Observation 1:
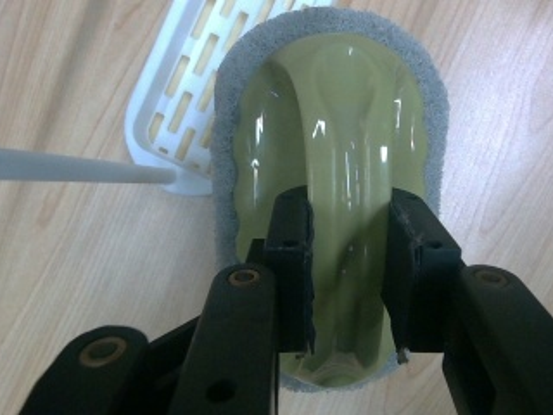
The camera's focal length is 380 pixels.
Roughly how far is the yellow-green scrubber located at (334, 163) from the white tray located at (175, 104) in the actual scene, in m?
Straight line: 0.131m.
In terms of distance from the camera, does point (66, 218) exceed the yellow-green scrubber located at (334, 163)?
Yes.
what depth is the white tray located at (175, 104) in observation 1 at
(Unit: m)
Approximately 0.197m.
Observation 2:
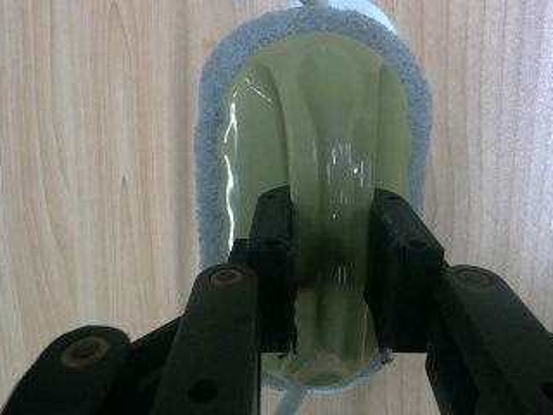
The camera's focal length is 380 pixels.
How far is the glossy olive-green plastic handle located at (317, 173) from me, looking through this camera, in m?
About 0.093m.
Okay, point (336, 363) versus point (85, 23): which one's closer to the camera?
Point (336, 363) is nearer.
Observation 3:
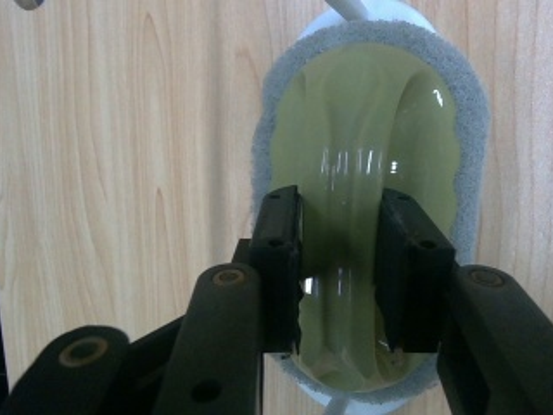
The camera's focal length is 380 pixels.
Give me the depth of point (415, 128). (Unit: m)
Estimated at 0.107m.
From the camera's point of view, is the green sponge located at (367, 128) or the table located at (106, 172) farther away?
The more distant is the table.
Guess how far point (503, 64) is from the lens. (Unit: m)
It's roughly 0.137m from the lens.
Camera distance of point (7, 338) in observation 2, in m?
The depth is 0.291m.
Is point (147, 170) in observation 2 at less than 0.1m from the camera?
No.
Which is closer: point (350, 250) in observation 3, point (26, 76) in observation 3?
Point (350, 250) in observation 3 is closer.
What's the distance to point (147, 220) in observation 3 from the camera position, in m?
It's 0.236m away.
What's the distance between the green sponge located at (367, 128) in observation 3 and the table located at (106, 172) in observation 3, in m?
I'd say 0.201m.
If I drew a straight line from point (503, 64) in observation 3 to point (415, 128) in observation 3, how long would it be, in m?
roughly 0.064m
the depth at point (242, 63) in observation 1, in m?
About 0.119m from the camera.
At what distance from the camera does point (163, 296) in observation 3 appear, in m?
0.240m from the camera.
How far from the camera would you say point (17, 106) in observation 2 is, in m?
Roughly 0.250m from the viewpoint.
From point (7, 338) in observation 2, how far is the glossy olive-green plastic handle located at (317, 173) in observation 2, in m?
I'd say 0.309m.
